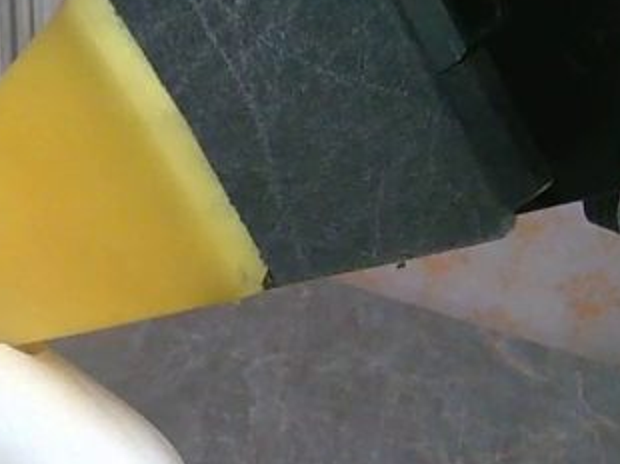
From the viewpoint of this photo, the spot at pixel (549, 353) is 710 millimeters away.
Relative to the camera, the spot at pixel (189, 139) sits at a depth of 77 millimeters.
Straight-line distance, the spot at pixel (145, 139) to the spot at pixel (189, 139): 4 millimeters.
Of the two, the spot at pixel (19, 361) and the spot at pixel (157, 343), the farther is the spot at pixel (157, 343).
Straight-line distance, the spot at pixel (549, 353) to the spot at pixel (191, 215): 679 millimeters.
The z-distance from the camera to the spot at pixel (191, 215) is 76 millimeters.
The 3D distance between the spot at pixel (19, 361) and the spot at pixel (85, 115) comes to 25 millimeters.
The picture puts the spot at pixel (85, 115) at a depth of 74 millimeters.
